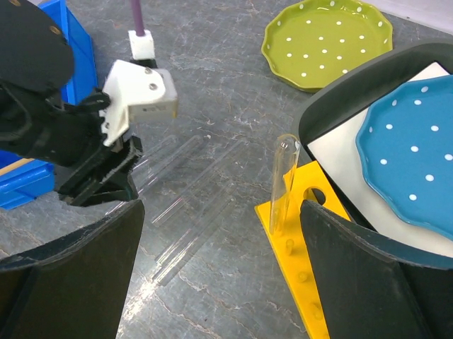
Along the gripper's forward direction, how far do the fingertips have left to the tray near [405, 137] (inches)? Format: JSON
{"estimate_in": 6}
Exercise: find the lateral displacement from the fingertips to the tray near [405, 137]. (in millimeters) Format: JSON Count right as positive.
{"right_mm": 213}
